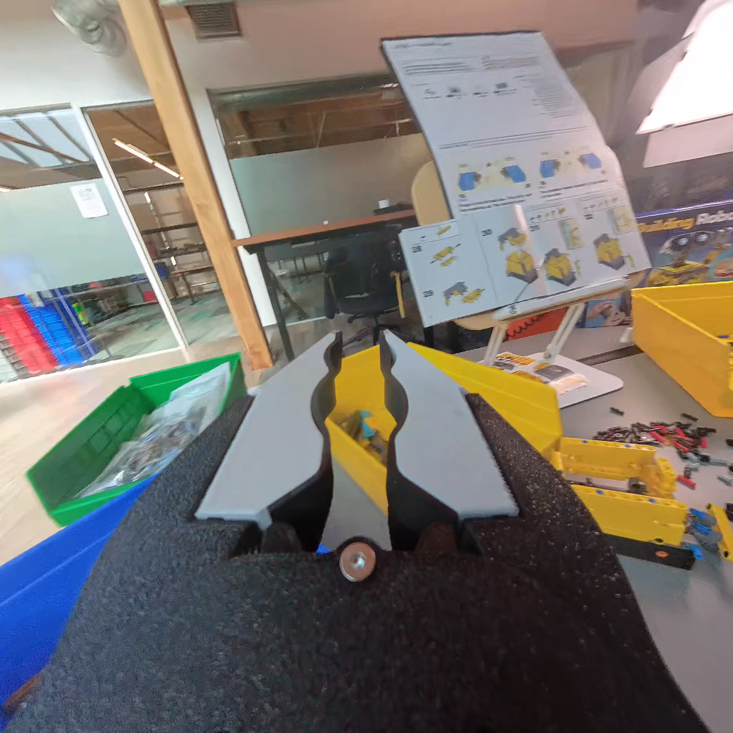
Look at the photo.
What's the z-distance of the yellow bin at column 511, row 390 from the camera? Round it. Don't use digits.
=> Thirty-eight centimetres
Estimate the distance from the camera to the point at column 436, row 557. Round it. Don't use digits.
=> Five centimetres
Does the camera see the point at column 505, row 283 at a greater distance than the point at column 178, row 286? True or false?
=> False
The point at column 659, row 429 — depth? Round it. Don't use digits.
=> Thirty-eight centimetres
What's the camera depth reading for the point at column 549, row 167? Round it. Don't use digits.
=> Forty-four centimetres
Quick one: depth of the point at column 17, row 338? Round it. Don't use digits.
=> Three hundred fifty-nine centimetres
